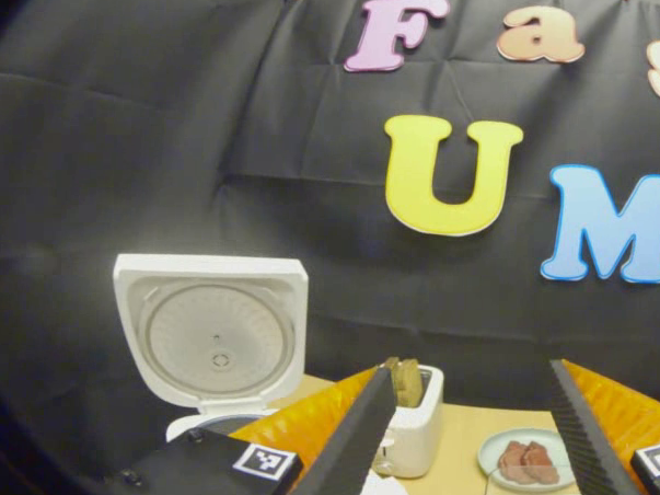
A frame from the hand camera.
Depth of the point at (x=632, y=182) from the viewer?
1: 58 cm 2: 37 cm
1
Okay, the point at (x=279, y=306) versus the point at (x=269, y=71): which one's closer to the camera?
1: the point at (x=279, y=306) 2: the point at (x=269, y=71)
1
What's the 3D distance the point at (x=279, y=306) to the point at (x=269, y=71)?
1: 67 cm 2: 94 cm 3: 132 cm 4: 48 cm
2
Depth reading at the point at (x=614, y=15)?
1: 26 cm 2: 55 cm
2
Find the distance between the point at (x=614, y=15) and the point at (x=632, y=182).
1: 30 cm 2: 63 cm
2
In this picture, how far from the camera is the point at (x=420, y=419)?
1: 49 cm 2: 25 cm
1
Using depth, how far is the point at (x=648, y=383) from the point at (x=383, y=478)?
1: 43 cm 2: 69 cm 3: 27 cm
2
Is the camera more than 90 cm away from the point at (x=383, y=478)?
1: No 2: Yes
1
